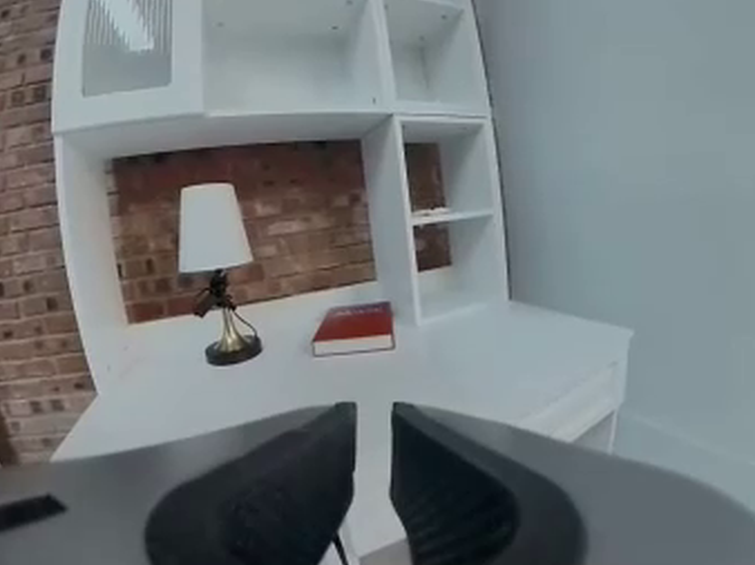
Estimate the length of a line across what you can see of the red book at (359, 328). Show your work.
Actual size ≈ 16.9 cm
Endpoints: (316, 333), (392, 325)
Size in the image = √((392 − 316)² + (333 − 325)²) = 76 px
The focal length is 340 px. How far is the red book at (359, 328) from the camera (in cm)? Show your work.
Depth = focal length × actual size ÷ size in the image = 340 × 16.9 ÷ 76 = 75.6 cm
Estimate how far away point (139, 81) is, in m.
0.531
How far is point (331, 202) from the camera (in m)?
1.021
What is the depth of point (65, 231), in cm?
49.9
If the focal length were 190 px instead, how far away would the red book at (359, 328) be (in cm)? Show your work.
Depth = focal length × actual size ÷ size in the image = 190 × 16.9 ÷ 76 = 42.2 cm
